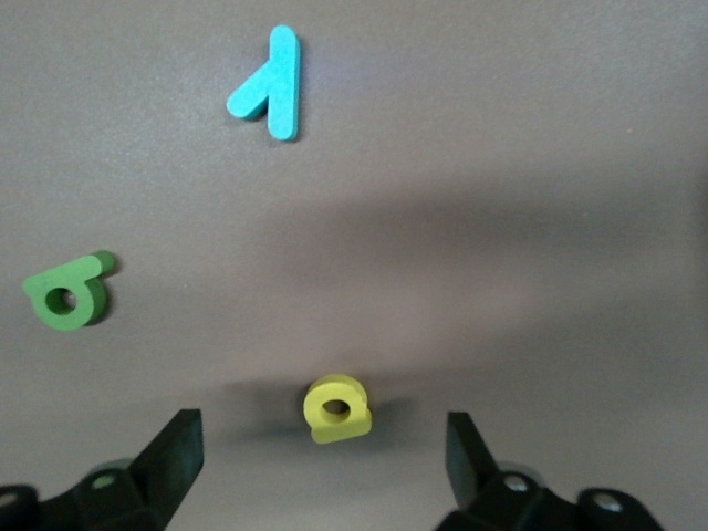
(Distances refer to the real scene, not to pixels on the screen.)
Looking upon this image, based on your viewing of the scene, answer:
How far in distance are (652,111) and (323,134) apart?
11.3 cm

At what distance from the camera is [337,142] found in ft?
0.49

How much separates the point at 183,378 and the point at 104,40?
127 mm

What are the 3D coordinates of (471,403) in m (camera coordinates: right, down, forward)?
(0.046, 0.054, 0.170)

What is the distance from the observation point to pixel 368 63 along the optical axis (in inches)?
5.70

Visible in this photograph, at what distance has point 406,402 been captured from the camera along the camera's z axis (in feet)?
0.56

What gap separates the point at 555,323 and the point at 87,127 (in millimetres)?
187

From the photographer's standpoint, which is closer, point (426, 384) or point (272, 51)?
point (272, 51)

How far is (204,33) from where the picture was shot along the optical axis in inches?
5.68

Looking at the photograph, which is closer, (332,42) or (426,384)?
(332,42)

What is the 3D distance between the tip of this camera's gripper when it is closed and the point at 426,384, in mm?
41

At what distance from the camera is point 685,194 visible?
0.495 ft

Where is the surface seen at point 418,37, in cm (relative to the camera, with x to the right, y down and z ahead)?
(2.1, -7.7, 14.3)

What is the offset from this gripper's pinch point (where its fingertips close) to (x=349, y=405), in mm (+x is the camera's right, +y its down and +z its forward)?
(8, -4, 8)

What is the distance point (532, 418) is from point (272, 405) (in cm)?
10.5

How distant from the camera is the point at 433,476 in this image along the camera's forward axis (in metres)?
0.18

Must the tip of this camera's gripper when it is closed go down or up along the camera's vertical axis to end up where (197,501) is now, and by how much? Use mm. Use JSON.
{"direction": "down", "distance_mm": 42}

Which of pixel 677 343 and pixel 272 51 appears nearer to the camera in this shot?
pixel 272 51

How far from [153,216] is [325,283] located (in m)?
0.07

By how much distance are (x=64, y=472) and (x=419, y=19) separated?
0.23 metres

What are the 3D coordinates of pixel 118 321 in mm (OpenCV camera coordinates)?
(-94, 21, 167)

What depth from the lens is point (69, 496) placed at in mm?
102

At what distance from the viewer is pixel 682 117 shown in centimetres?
14.5

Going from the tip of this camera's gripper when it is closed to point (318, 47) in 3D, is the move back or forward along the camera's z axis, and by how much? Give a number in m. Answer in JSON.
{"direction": "back", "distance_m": 0.020}

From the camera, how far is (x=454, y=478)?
137 millimetres
